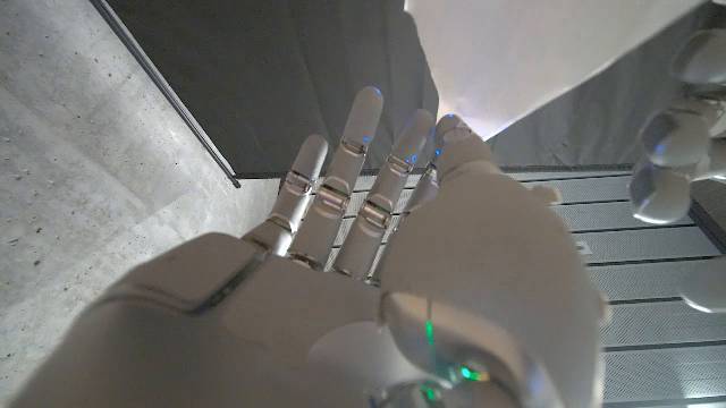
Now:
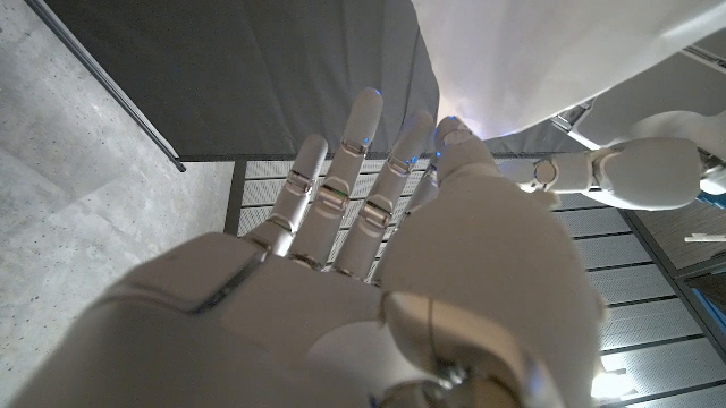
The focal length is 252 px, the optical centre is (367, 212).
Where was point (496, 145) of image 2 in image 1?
[547, 158]
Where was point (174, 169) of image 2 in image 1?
[230, 185]
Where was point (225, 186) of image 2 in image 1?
[271, 201]
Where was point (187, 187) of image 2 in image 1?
[240, 202]
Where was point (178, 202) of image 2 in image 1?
[232, 215]
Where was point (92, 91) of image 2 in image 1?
[171, 120]
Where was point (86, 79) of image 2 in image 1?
[167, 110]
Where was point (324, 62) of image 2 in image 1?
[368, 84]
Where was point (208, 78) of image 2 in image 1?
[264, 104]
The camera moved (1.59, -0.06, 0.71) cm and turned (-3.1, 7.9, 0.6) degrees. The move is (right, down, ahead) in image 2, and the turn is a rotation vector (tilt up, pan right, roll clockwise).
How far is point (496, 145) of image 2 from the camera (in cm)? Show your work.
Same point in image 1: (547, 158)
Lens distortion: small
Corrected for the turn = (547, 158) rotated by (3.1, -7.9, -0.6) degrees = (500, 147)
Shift in x = 500 - 496 = 4 px, too small to triangulate
Depth by eye ≈ 88.4 cm
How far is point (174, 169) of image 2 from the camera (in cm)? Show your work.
Same point in image 1: (230, 185)
Lens distortion: small
Corrected for the turn = (230, 185) rotated by (3.1, -7.9, -0.6) degrees = (179, 170)
Shift in x = 179 - 174 = 5 px, too small to triangulate
Depth by eye ≈ 102.1 cm
